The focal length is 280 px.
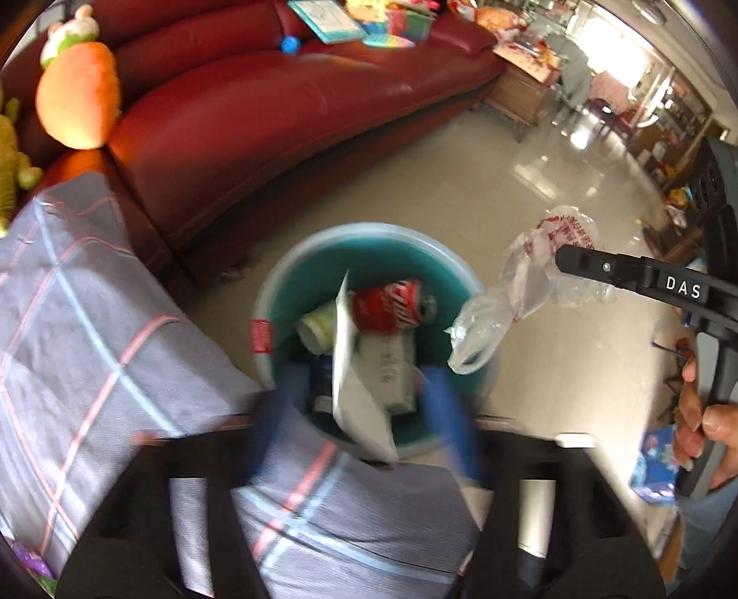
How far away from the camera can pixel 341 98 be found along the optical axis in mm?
495

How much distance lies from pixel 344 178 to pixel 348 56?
41.0 cm

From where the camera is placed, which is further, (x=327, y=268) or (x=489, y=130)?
(x=489, y=130)

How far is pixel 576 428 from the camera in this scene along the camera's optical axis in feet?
2.105

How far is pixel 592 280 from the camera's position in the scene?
0.137 meters

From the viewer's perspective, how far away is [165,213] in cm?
34.1

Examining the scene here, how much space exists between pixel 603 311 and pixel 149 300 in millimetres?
1372

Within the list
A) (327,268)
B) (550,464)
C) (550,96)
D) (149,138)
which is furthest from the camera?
(550,96)

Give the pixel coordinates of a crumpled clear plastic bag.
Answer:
(530, 276)

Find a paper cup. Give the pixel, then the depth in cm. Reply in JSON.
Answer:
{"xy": [318, 327], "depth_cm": 32.9}

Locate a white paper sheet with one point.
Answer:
[355, 392]

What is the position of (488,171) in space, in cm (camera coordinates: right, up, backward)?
(58.4, 59.1, -111.2)

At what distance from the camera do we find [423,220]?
0.899 m

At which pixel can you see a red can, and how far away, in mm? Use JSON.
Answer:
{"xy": [392, 303], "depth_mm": 320}

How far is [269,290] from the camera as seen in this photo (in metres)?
0.250

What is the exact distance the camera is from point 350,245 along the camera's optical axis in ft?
0.991

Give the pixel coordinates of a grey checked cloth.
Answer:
[83, 322]

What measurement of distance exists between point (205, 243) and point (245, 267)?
0.245m

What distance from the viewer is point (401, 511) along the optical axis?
136 millimetres

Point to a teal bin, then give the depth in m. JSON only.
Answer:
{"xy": [369, 227], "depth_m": 0.295}

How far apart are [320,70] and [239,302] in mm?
612

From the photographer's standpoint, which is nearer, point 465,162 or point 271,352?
point 271,352

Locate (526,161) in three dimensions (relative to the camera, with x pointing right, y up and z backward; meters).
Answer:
(0.937, 0.787, -1.265)
